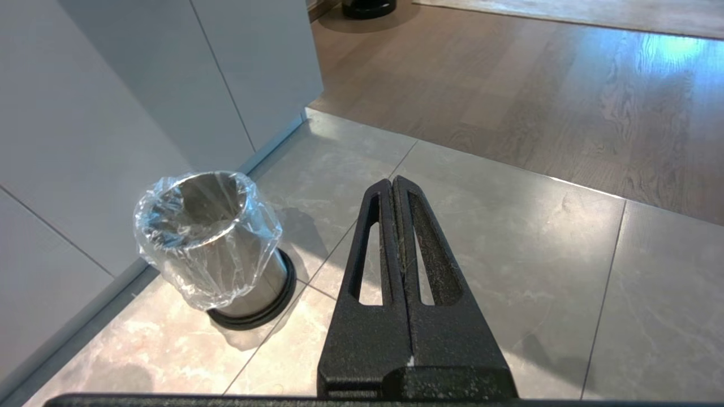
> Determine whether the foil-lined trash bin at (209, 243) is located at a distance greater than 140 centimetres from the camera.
No.
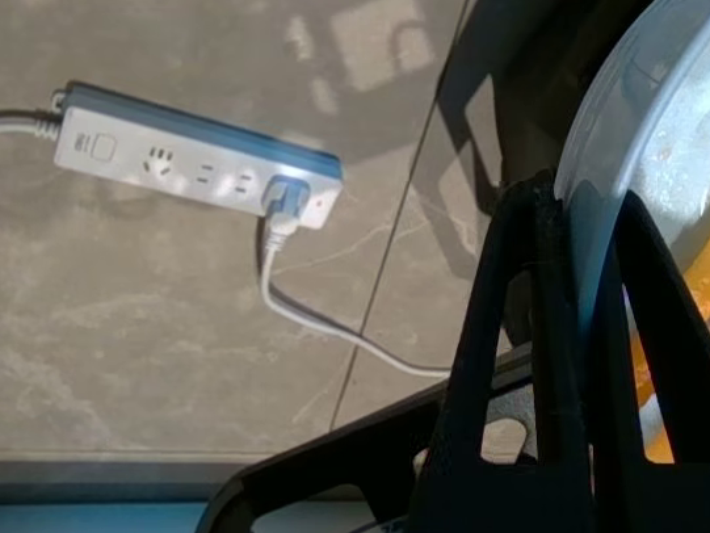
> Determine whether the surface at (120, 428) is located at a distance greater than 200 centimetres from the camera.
No.
